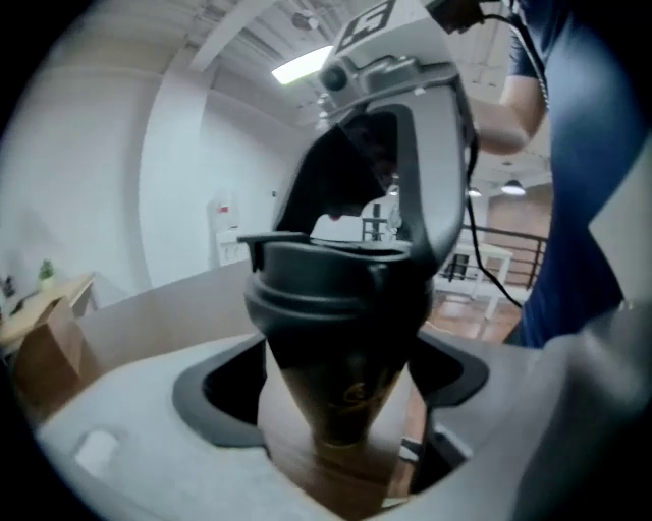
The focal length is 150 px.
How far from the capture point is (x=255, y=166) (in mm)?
1683

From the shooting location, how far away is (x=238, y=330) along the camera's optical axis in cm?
26.0

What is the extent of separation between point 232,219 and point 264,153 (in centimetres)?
107.5

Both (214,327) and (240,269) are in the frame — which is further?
(240,269)

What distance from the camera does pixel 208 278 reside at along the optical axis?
0.492 m

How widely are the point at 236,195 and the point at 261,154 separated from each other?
0.796 m

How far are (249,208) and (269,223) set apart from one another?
1.253 feet

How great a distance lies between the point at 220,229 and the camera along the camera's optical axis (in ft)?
4.493

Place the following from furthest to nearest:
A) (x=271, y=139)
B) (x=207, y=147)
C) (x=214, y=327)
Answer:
(x=271, y=139), (x=207, y=147), (x=214, y=327)

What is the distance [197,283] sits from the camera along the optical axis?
0.445 m

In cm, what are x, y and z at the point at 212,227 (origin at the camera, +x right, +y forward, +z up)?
(-127.7, 140.7, 32.7)

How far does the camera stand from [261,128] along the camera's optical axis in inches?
61.84

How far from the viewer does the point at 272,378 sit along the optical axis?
6.74 inches

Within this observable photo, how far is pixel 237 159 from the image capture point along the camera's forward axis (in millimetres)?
1465

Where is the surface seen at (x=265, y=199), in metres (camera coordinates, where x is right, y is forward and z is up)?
(-0.892, 1.946, 0.796)

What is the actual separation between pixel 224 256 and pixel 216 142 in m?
1.257

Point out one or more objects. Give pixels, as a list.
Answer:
- travel cup (341, 383)
- black lid (335, 289)

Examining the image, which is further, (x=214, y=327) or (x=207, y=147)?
(x=207, y=147)
